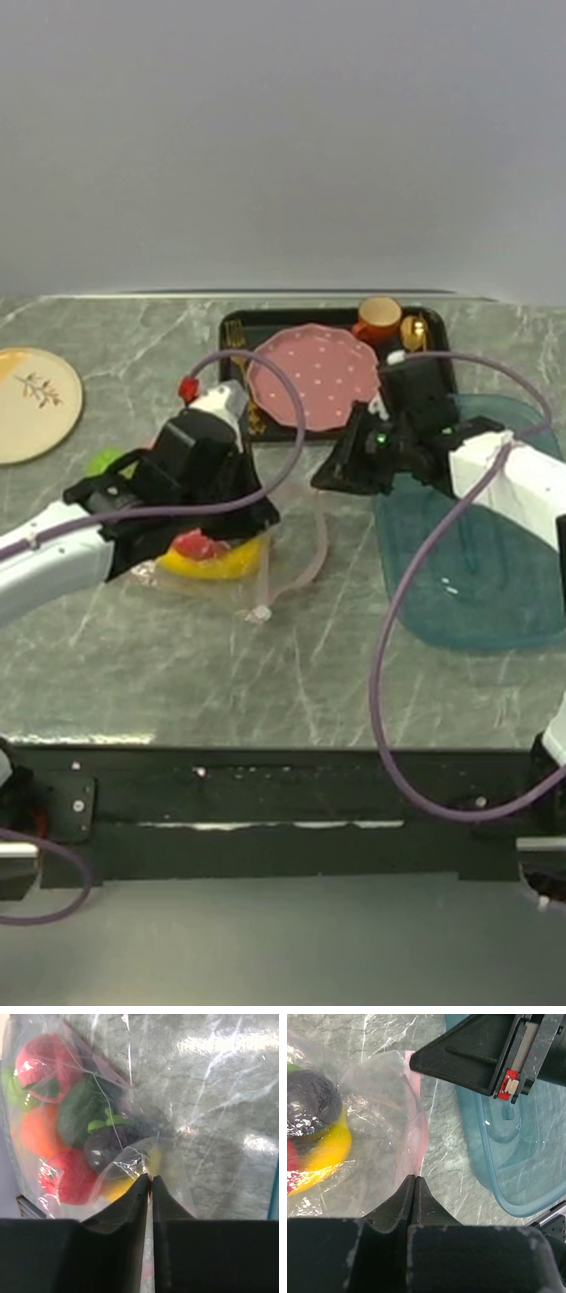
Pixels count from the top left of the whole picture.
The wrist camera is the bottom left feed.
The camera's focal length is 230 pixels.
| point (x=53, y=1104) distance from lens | 0.270 m |
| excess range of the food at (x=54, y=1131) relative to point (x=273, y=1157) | 0.098 m |
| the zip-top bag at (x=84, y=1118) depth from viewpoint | 0.257 m |
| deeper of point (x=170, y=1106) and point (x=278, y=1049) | point (x=170, y=1106) |
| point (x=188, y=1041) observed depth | 0.185 m |
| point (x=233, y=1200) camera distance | 0.204 m |
